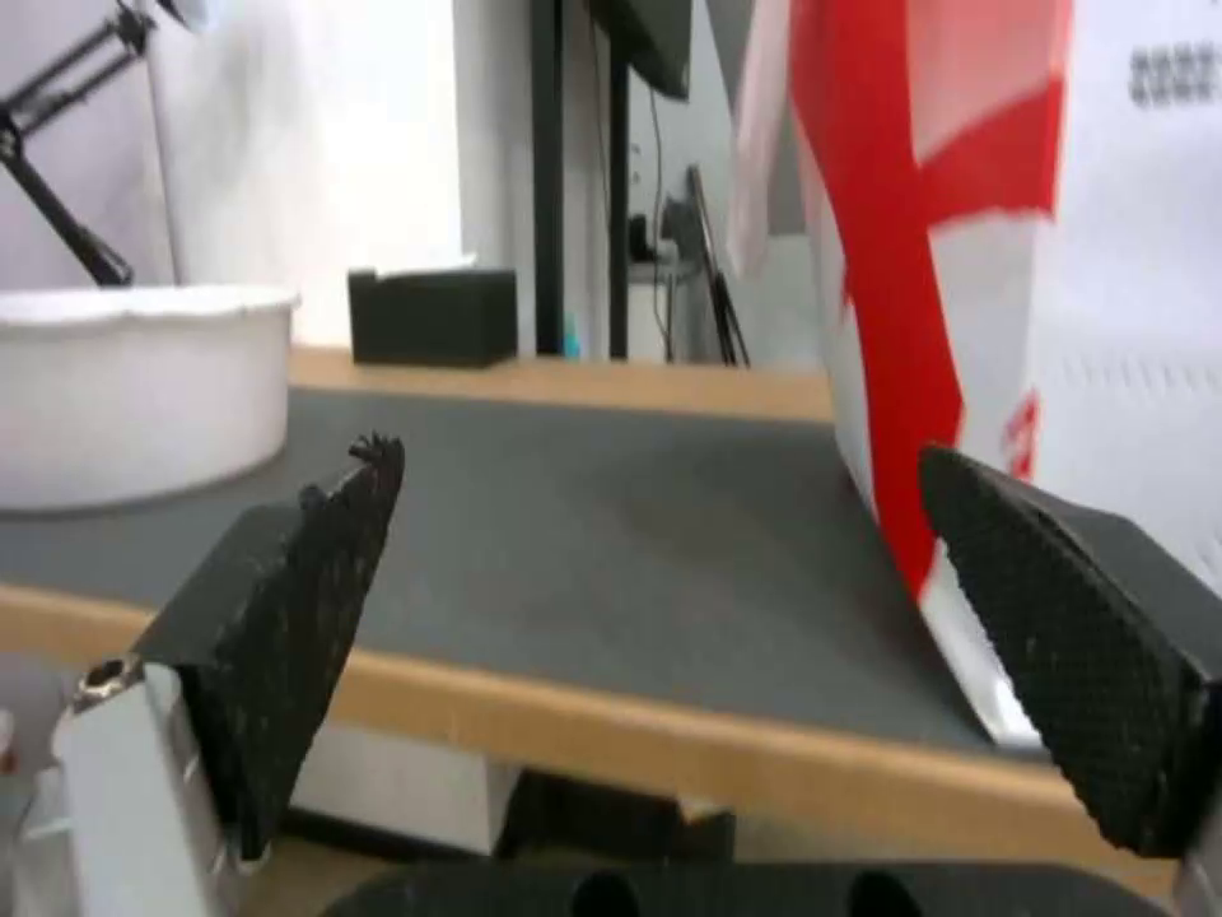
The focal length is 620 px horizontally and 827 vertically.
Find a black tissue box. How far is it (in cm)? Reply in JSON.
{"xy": [439, 316], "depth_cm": 82.5}
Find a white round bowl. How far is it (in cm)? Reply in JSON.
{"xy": [138, 392], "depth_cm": 37.6}
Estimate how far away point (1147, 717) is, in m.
0.074
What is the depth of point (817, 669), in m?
0.272
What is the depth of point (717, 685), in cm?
26.4
